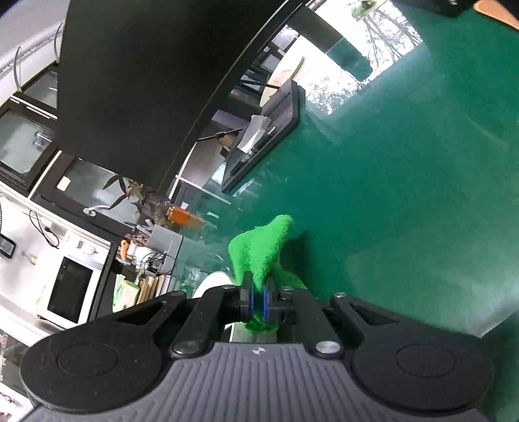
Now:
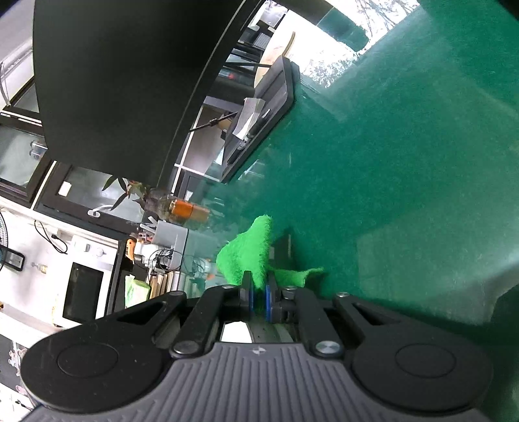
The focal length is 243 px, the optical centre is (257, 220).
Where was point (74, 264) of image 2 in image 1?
[64, 258]
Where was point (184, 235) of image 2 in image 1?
[178, 241]
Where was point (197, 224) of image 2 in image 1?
[191, 232]
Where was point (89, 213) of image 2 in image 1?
[85, 211]
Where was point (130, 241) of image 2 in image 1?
[124, 242]
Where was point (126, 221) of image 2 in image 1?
[121, 223]
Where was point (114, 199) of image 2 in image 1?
[111, 200]
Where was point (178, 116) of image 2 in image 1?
[189, 124]
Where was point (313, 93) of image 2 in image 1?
[315, 119]
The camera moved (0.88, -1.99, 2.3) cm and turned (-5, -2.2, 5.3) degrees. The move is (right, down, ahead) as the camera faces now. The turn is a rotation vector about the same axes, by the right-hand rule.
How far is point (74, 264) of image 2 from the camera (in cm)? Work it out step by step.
Match in image 1: (64, 258)
Lens distortion: too large to triangulate
Depth by eye ≈ 86.2 cm
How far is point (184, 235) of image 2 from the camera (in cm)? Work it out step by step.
Match in image 1: (178, 241)
Lens distortion: small
Without the rotation = (178, 241) rotated by (5, 2.2, -5.3) degrees = (190, 226)
Parallax in y = 226 - 235 = -9 px, too small to triangulate
Depth by eye ≈ 66.2 cm
